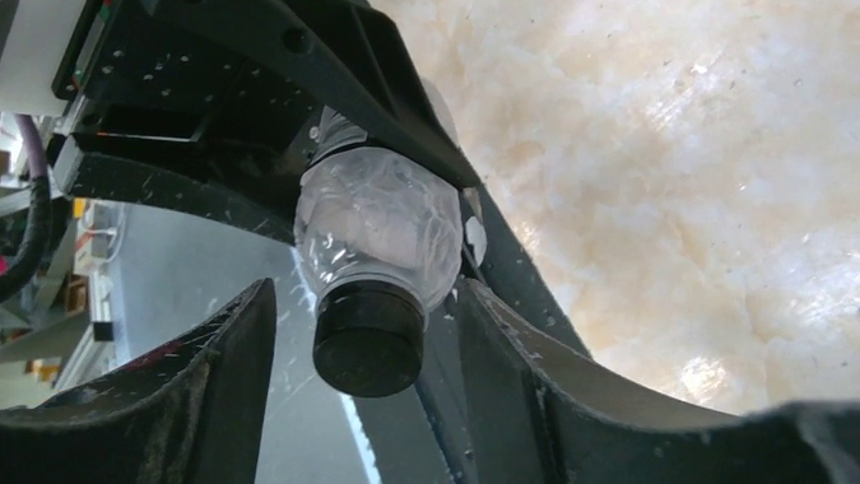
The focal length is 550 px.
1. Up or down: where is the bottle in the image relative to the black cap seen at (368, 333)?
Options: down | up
up
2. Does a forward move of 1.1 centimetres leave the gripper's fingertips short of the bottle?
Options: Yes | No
Yes
